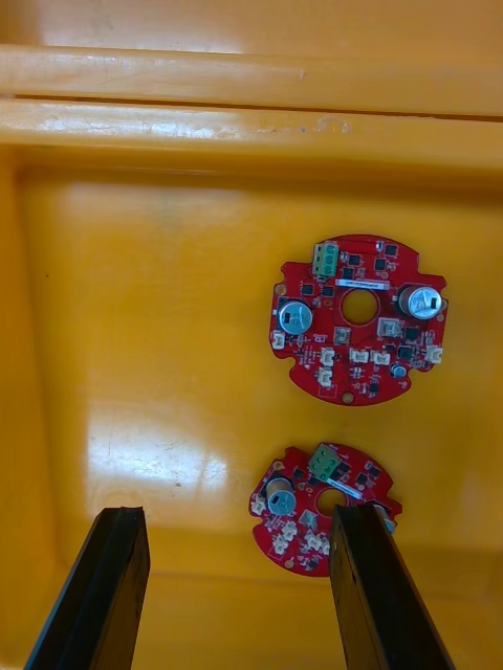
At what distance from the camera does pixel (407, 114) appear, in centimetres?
approximately 13.9 centimetres
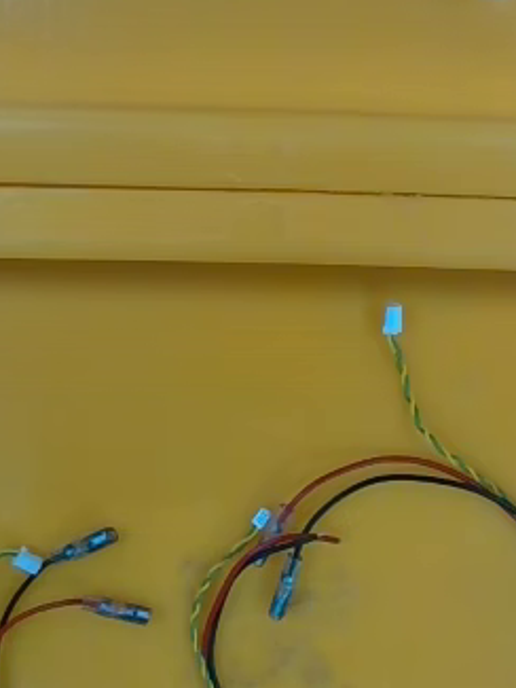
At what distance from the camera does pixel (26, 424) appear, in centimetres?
approximately 25.9 centimetres
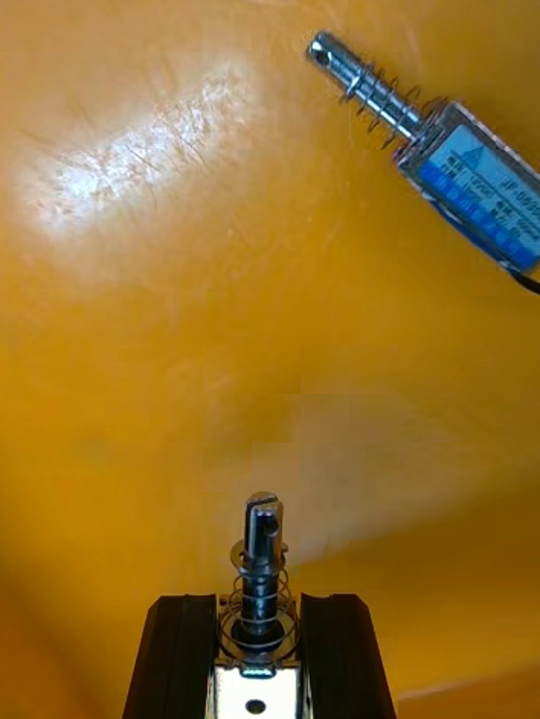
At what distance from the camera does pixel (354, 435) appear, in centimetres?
approximately 13.6 centimetres
